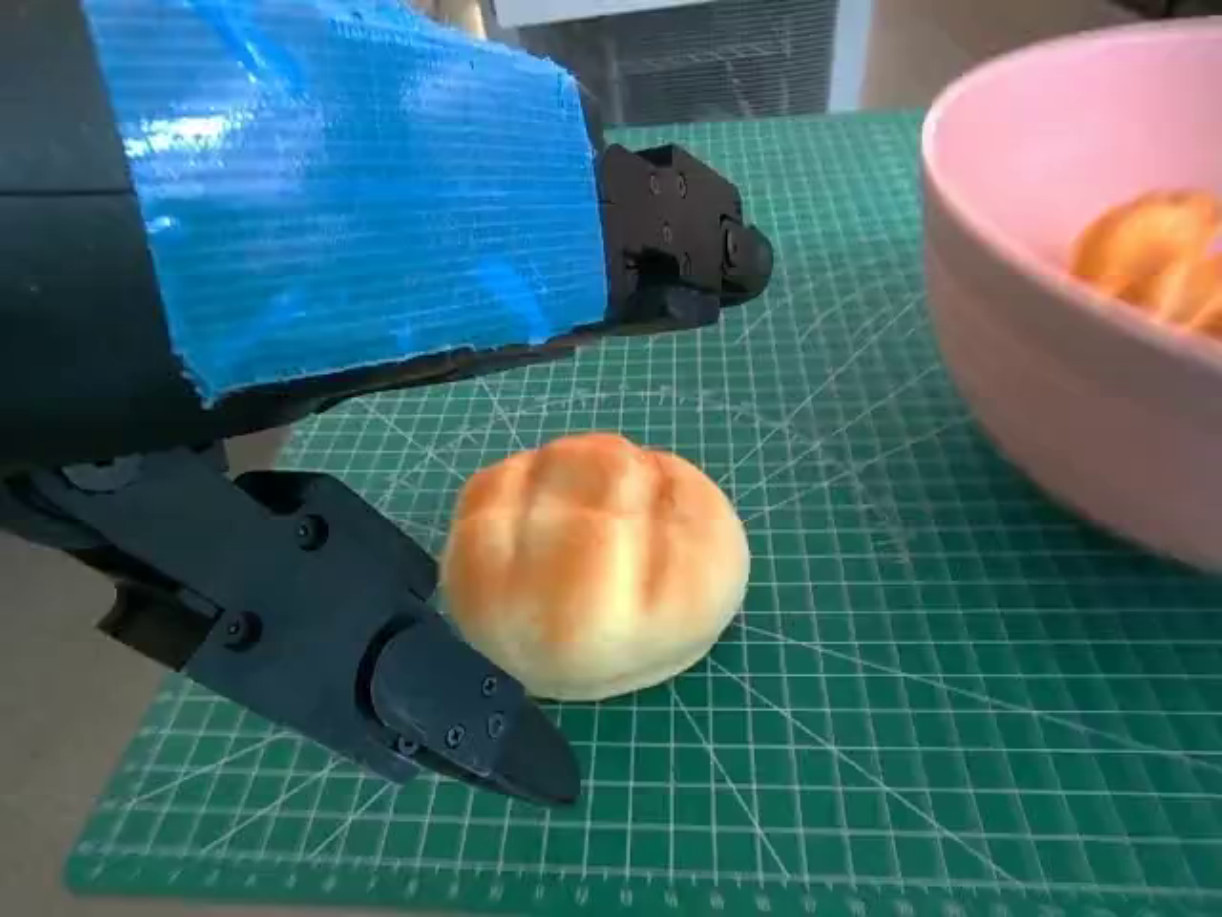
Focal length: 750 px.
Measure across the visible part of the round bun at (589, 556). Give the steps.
Physical size ≈ 6.5 cm
Edge pixels: (551, 442), (634, 691)
Size in pixels = √((634 − 551)² + (691 − 442)²) = 262 px
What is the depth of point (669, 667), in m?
0.180
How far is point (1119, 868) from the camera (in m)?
0.155
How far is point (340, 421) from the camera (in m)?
0.283
